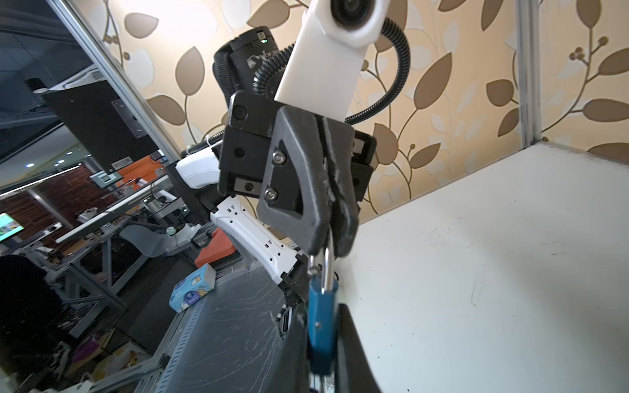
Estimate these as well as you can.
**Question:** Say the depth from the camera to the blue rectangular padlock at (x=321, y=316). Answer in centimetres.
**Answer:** 7.7

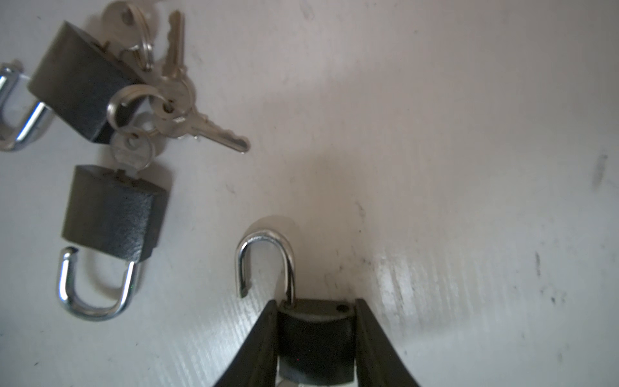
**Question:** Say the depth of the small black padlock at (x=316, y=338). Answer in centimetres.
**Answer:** 8.0

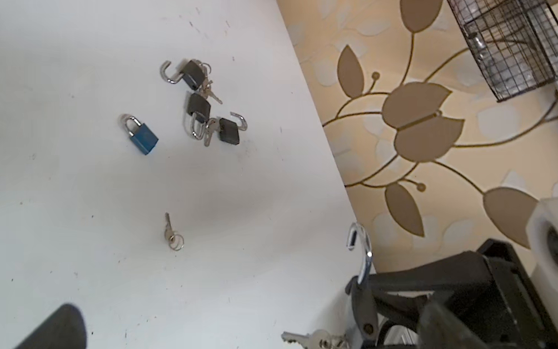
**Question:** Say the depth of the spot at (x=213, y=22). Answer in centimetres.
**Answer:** 57.2

